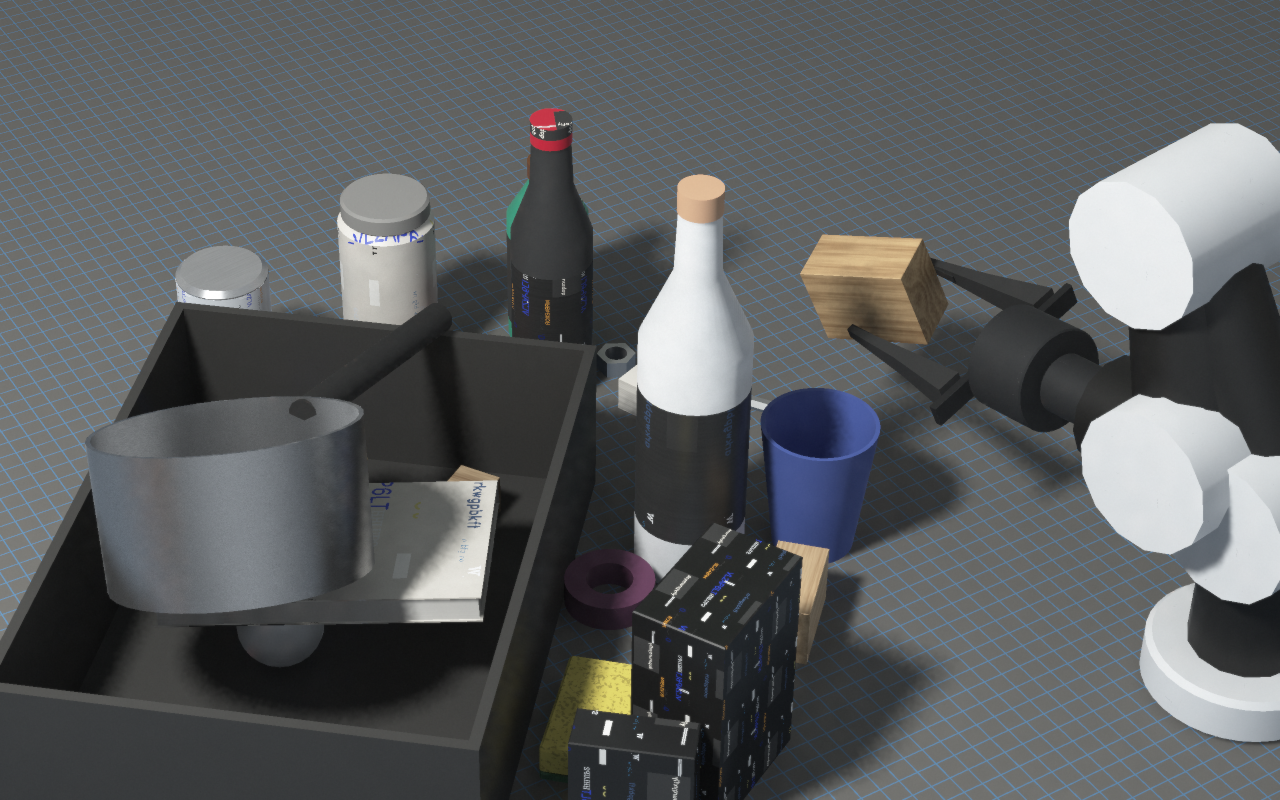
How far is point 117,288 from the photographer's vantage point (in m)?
2.076

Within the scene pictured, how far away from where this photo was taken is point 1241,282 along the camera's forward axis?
5.196ft

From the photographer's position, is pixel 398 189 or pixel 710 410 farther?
pixel 398 189

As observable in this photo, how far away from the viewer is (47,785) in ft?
5.183

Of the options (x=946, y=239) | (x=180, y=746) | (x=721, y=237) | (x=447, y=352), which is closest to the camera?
(x=180, y=746)

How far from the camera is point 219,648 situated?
5.713 ft

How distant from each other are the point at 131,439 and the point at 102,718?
0.204m

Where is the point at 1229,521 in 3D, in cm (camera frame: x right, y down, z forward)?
(36.0, 7.4, 160.7)

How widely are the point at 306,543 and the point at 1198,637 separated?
0.578m

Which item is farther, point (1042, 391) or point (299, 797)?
point (1042, 391)

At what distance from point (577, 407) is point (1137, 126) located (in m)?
0.754

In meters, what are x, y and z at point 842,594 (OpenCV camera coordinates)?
(0.138, 0.133, 1.799)

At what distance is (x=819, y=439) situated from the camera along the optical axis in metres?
1.833

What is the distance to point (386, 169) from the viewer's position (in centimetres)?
222.2

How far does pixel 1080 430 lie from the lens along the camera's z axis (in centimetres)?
167.2

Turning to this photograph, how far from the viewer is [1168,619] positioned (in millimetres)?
1731

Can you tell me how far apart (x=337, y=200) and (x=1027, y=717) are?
2.576 feet
